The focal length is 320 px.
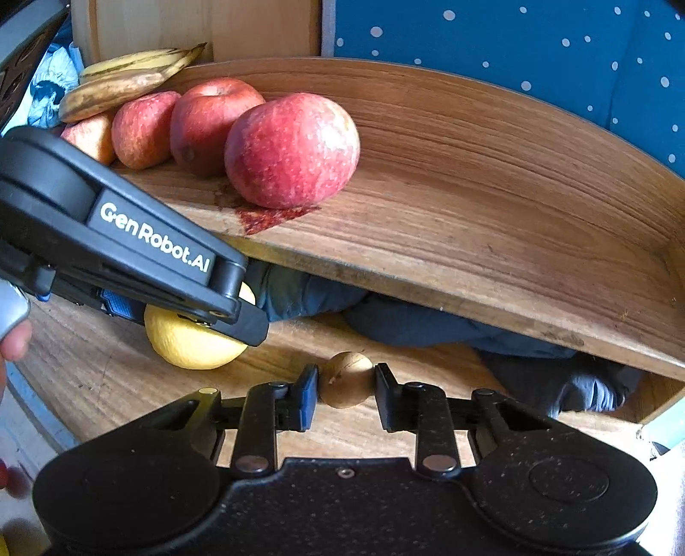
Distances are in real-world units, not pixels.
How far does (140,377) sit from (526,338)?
0.214 metres

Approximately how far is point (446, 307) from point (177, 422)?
10.7cm

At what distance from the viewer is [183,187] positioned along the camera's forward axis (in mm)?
171

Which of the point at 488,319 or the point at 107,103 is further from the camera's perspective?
the point at 107,103

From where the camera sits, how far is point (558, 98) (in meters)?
0.135

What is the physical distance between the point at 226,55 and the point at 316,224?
0.557 feet

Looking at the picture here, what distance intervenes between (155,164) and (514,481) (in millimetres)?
260

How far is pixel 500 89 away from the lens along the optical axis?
139 millimetres

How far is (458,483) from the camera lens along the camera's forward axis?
5.0 cm

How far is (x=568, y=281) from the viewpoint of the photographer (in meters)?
0.129

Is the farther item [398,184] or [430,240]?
[398,184]

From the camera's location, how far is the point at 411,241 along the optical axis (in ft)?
0.466

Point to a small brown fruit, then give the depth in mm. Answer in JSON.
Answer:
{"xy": [346, 379], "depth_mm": 130}

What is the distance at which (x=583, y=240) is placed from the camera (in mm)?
151

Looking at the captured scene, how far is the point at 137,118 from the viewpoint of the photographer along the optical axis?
6.16 inches

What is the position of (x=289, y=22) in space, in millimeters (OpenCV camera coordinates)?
(-38, -182, 153)

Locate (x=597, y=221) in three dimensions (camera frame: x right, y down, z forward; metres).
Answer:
(0.166, -0.049, 0.160)
